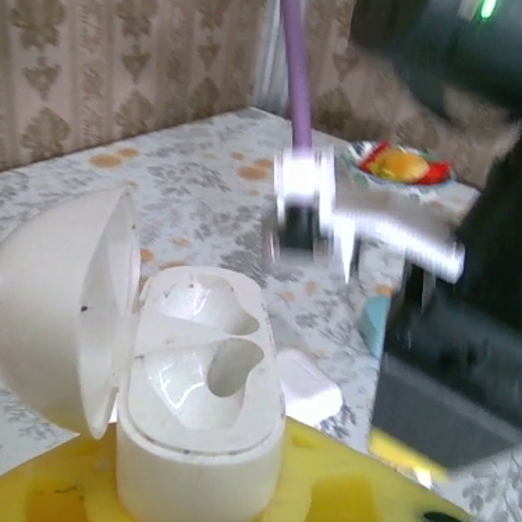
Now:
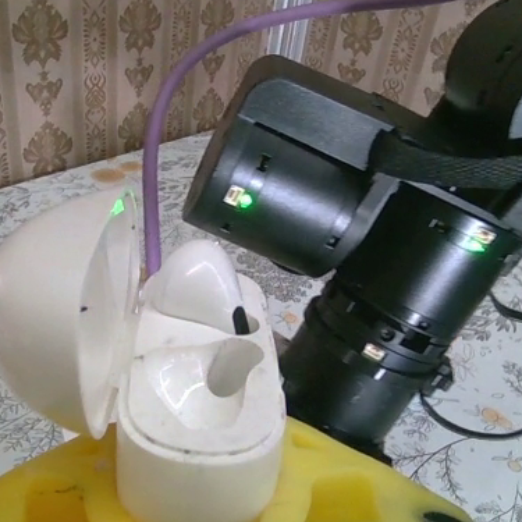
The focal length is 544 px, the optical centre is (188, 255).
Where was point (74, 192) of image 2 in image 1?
[72, 177]
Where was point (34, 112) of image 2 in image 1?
[31, 97]
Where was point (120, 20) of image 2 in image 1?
[117, 6]
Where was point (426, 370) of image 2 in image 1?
moved
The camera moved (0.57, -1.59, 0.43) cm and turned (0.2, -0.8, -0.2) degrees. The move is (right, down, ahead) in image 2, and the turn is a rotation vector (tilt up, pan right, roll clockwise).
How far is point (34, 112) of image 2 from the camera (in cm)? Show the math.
Same point in image 1: (31, 97)
Lens distortion: small
Corrected for the turn = (31, 97) rotated by (-0.2, 0.8, 0.2) degrees = (40, 99)
Shift in y = 99 - 112 = -13 px
Pixels from centre = 99 - 255 = -156 px
Depth = (focal length * move down - pixels from centre * move ahead) / shift = (544 * (-1.59) - (-156) * 0.43) / (-13) = (-864.96 - (-67.08)) / (-13) = -797.88 / (-13) = 61.4 cm
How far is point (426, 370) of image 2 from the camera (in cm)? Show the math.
Same point in image 1: it moved, so can't triangulate
Depth ~ 21.5 cm
